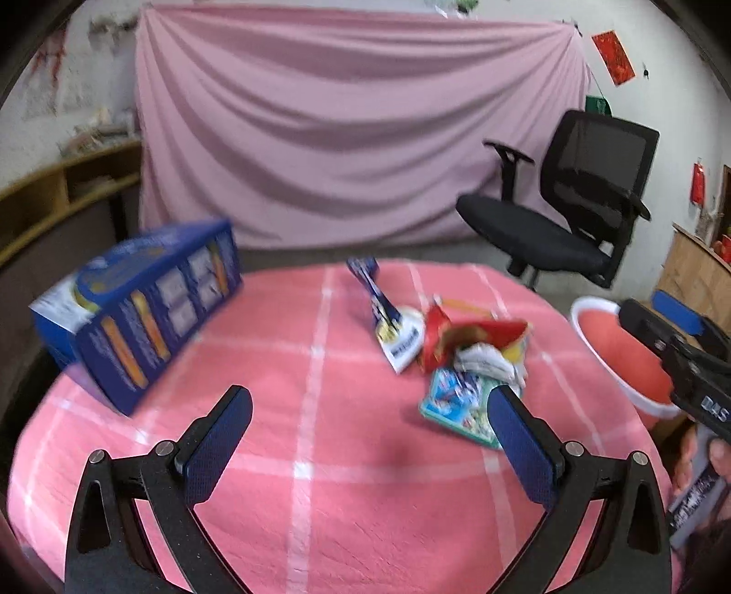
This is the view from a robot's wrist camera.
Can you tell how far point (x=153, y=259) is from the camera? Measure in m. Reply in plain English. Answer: Depth: 0.156 meters.
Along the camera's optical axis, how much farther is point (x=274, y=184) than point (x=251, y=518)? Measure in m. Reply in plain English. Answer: Point (x=274, y=184) is 0.786 meters farther back.
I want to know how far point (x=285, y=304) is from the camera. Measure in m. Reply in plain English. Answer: The camera is 0.263 meters from point (x=285, y=304).
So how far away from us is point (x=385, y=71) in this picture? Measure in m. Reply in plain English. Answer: The camera is 0.723 meters from point (x=385, y=71).
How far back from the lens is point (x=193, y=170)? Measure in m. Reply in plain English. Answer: Point (x=193, y=170) sits about 0.779 meters away.
